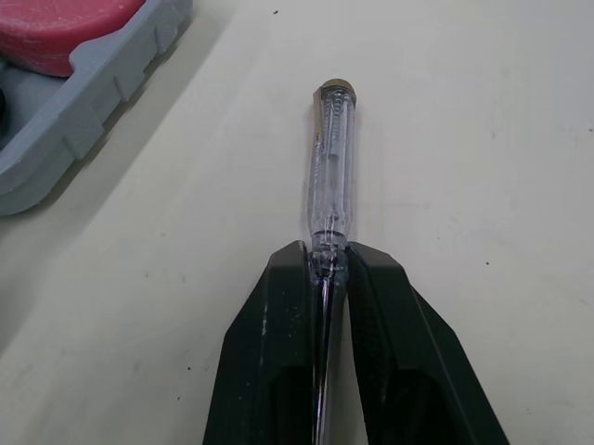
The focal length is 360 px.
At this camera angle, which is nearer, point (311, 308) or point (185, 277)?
point (311, 308)

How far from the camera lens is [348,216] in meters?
0.104

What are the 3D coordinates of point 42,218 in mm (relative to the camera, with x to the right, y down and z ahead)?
(-71, -2, 101)

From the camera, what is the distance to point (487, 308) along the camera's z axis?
3.82 inches

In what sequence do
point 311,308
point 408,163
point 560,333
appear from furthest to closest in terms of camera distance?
1. point 408,163
2. point 560,333
3. point 311,308

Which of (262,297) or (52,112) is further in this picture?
(52,112)

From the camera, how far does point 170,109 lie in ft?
0.399

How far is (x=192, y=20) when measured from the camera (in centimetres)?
14.3

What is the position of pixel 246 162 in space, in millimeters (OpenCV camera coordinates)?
(-16, -20, 115)

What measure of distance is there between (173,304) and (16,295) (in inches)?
1.56

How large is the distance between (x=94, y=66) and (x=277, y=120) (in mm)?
57

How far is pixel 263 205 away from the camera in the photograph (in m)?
0.108

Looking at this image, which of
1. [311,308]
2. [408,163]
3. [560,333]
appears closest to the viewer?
[311,308]

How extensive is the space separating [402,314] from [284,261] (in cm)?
2.9

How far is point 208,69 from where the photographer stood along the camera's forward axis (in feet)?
0.431

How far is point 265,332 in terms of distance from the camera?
0.064 metres

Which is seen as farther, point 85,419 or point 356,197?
point 356,197

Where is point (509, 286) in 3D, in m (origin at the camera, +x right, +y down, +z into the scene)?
(0.059, 0.017, 0.101)

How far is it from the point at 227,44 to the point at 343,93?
0.053 metres

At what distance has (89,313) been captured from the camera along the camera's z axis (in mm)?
91

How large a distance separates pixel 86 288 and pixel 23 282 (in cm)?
1.6

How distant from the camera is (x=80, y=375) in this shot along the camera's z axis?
85 mm

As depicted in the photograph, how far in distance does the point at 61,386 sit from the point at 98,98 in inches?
3.10
